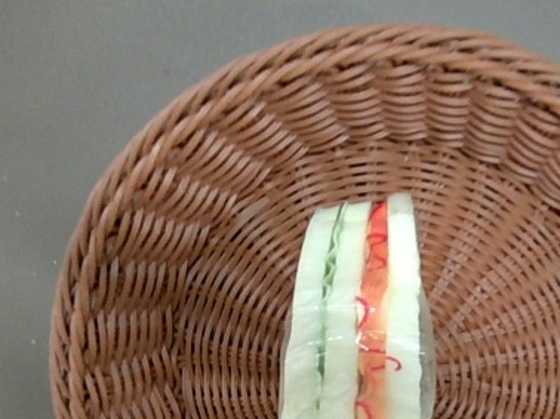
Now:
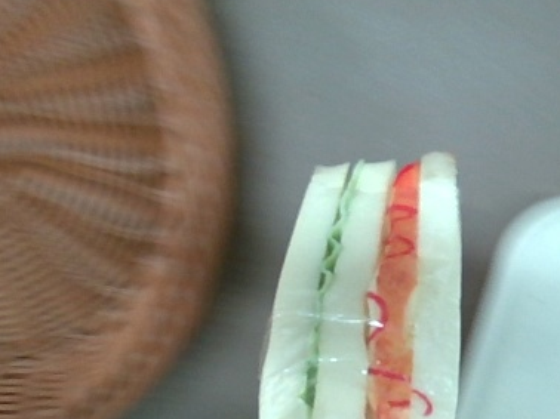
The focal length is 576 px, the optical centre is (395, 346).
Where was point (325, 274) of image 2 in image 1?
moved
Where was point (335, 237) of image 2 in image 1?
moved
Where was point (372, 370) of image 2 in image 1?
moved
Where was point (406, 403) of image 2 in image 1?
moved
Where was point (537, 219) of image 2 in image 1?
out of view
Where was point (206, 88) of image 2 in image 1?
out of view
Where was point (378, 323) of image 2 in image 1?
moved
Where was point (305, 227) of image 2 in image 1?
moved
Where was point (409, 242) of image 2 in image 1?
moved
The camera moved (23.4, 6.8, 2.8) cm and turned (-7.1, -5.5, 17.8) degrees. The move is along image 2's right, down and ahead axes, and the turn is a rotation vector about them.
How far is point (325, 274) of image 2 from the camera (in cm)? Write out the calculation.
In image 1: it moved, so can't triangulate
Depth: about 14.4 cm
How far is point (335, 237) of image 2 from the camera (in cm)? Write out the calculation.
In image 1: it moved, so can't triangulate
Depth: about 15.2 cm
